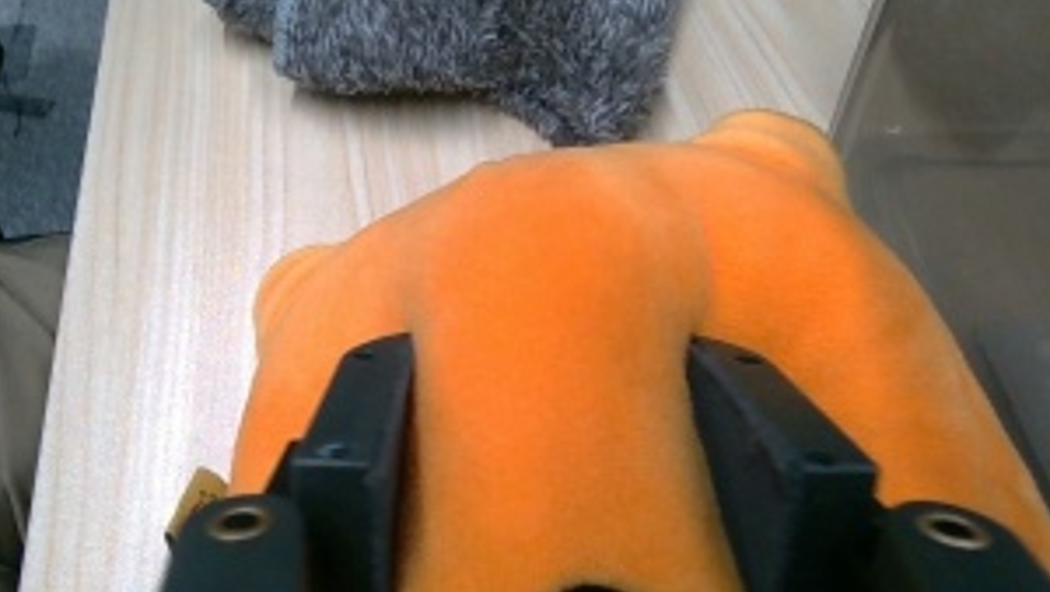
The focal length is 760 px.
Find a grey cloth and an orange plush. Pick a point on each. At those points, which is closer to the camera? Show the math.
Grey cloth: at (512, 12), depth: about 21.6 cm
Orange plush: at (582, 257), depth: about 10.3 cm
Depths: 10.3 < 21.6
Closer to the camera: orange plush
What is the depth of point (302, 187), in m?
0.224
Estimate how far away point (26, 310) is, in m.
0.305
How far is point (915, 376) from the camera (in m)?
0.101
